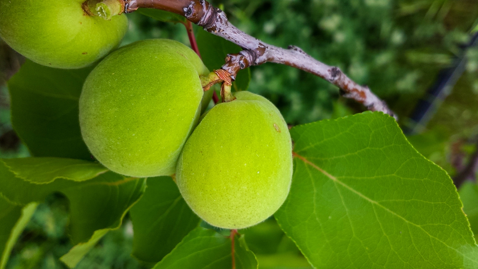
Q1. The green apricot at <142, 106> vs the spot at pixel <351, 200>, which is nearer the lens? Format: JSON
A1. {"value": "green apricot at <142, 106>"}

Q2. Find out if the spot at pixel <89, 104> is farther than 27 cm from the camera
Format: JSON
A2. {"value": false}

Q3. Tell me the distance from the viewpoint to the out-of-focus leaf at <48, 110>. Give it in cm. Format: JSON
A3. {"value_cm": 14.8}

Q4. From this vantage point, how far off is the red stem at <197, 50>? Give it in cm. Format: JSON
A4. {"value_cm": 15.2}

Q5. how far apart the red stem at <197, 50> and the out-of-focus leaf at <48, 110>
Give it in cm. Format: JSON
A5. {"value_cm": 5.5}

